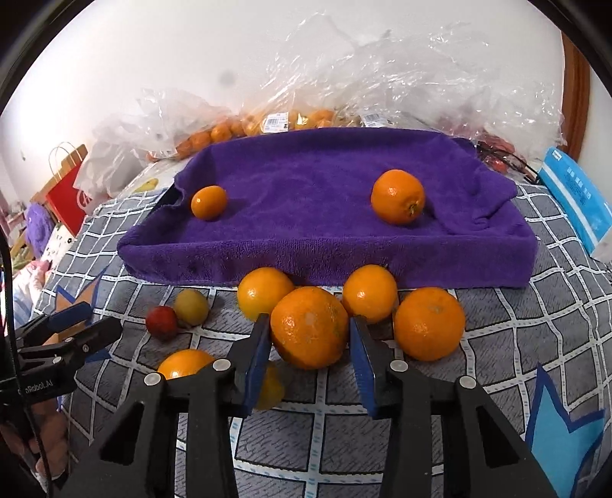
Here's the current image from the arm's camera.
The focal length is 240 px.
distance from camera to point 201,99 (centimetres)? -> 31.5 cm
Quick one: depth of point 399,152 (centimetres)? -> 25.6 cm
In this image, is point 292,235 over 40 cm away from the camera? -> No
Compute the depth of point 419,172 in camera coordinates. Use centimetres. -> 23.1 cm
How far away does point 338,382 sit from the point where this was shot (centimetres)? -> 11.3 cm
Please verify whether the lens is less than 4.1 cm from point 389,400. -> No
